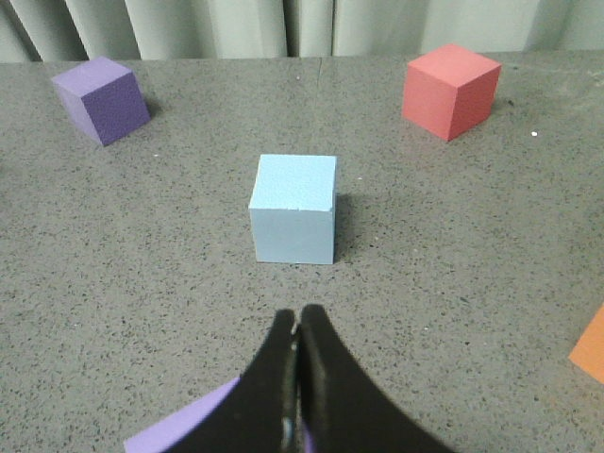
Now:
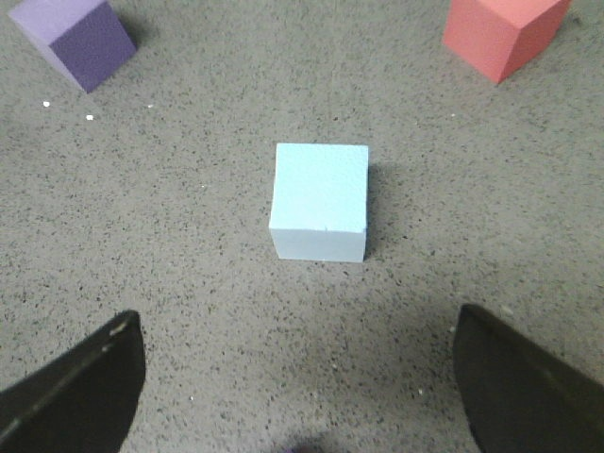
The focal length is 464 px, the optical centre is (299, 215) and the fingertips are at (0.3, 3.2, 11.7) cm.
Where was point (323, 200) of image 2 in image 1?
[296, 189]
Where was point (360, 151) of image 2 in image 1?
[329, 159]
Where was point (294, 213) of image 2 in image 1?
[272, 198]
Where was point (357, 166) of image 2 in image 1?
[326, 169]
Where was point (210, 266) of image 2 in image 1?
[193, 268]
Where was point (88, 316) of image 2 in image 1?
[71, 309]
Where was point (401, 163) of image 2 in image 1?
[368, 193]
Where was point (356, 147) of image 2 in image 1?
[325, 156]
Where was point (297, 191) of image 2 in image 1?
[275, 183]
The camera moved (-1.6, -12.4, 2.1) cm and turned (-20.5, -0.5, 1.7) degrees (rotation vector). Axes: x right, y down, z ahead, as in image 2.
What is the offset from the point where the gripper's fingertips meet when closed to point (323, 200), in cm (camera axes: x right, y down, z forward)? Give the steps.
Match in image 1: (296, 189)
Lens distortion: small
Without the rotation = (296, 189) rotated by (20.5, 0.5, -1.7) degrees = (297, 11)
Disparity in y = 11 − 200 = -189 px
Pixels from centre = 11 − 215 = -204 px
Depth = (focal length × move down − pixels from centre × move ahead) ÷ disparity = (464 × (-12.4) − (-204) × 2.1) ÷ (-189) = (-5753.6 − (-428.4)) ÷ (-189) = -5325.2 ÷ (-189) = 28.2 cm
Right of the camera = (x − centre x) × depth ÷ focal length = (323 − 299) × 28.2 ÷ 464 = 1.5 cm
Down from the camera = (y − centre y) × depth ÷ focal length = (200 − 215) × 28.2 ÷ 464 = -0.9 cm
From the fingertips = (right, down, depth) − fingertips = (1.5, -0.9, 28.2) − (0.3, 3.2, 11.7) = (1.2, -4.1, 16.5) cm
Between the fingers? no
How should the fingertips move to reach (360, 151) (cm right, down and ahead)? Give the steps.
Match in image 1: (329, 159)
Lens distortion: small
Without the rotation = (329, 159) rotated by (20.5, 0.5, -1.7) degrees = (332, -27)
Disparity in y = -27 − 151 = -178 px
Pixels from centre = -27 − 215 = -242 px
Depth = (focal length × move down − pixels from centre × move ahead) ÷ disparity = (464 × (-12.4) − (-242) × 2.1) ÷ (-178) = (-5753.6 − (-508.2)) ÷ (-178) = -5245.4 ÷ (-178) = 29.5 cm
Right of the camera = (x − centre x) × depth ÷ focal length = (360 − 299) × 29.5 ÷ 464 = 3.9 cm
Down from the camera = (y − centre y) × depth ÷ focal length = (151 − 215) × 29.5 ÷ 464 = -4.1 cm
From the fingertips = (right, down, depth) − fingertips = (3.9, -4.1, 29.5) − (0.3, 3.2, 11.7) = (3.6, -7.3, 17.8) cm
Between the fingers? no
